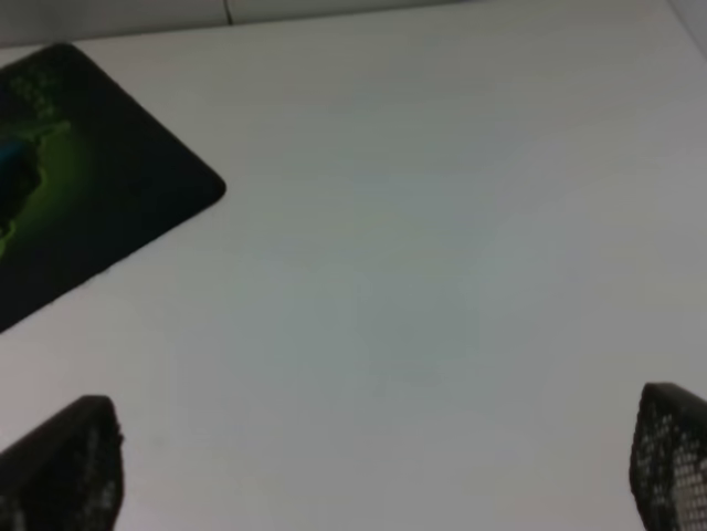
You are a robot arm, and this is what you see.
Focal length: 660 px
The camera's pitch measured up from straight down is 38°.
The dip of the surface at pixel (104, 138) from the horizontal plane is 1°.
